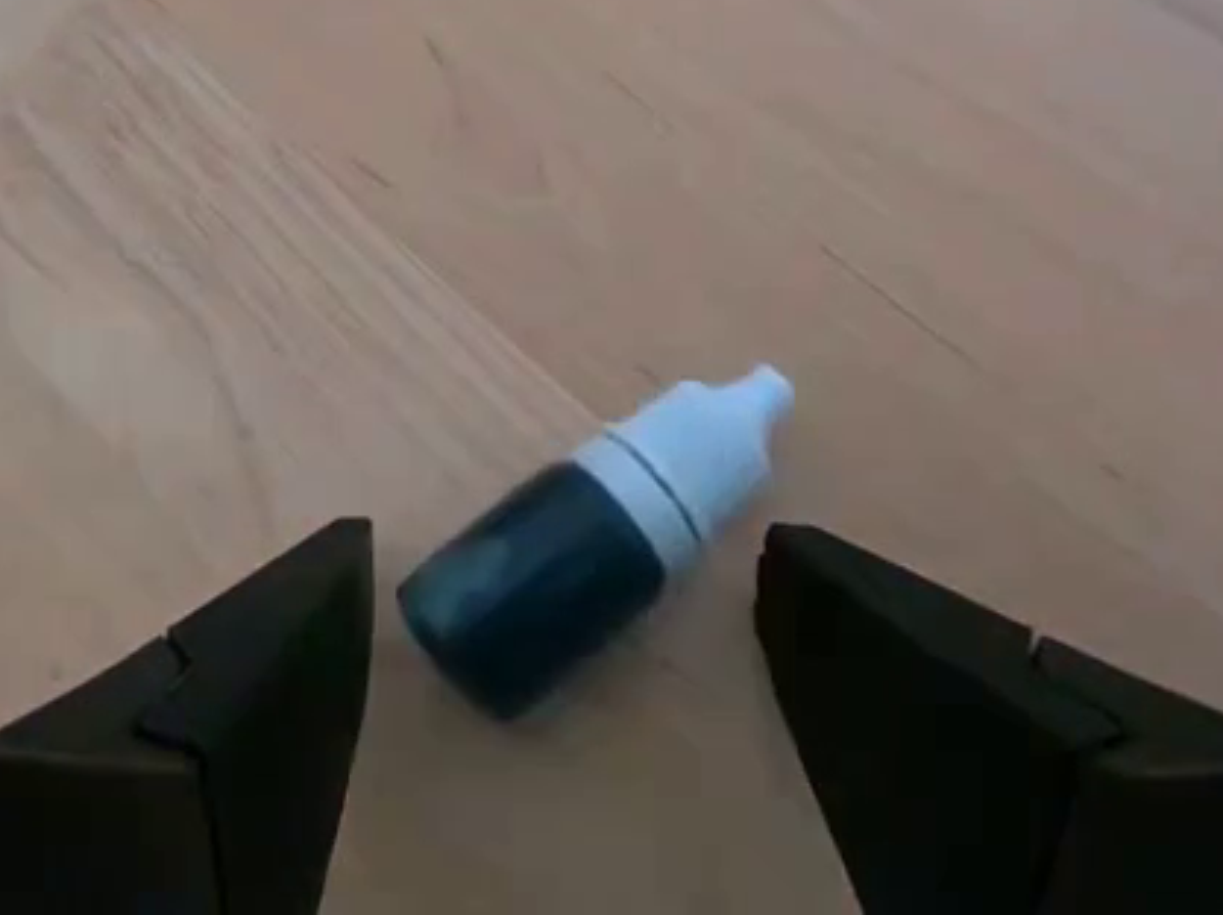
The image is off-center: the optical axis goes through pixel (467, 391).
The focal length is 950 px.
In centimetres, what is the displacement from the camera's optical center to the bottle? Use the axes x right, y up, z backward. (0.6, -2.0, -9.7)
